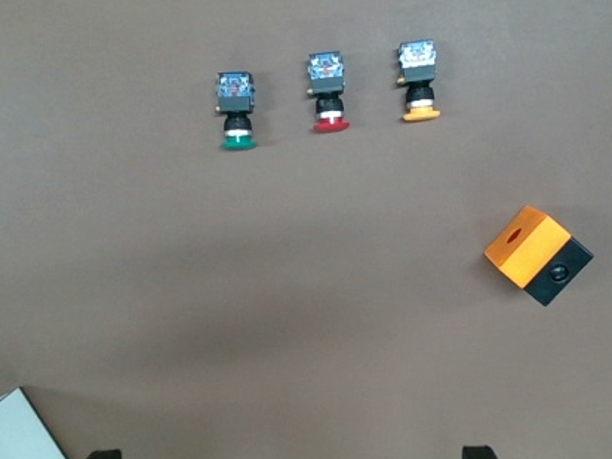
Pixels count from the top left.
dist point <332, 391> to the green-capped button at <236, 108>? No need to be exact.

35 cm

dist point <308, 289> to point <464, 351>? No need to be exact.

20 cm

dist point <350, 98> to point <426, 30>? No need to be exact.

10 cm

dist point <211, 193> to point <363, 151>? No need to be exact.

18 cm

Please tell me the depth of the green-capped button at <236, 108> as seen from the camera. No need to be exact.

61 cm

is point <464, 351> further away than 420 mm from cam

yes

